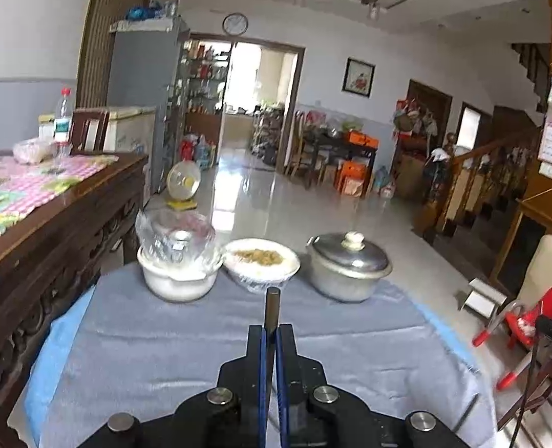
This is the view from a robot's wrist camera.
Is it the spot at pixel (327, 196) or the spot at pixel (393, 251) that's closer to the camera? the spot at pixel (393, 251)
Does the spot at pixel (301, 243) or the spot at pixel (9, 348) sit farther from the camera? The spot at pixel (301, 243) sits farther back.
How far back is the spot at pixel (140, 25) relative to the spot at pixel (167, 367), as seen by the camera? Around 6.3 feet, I think.
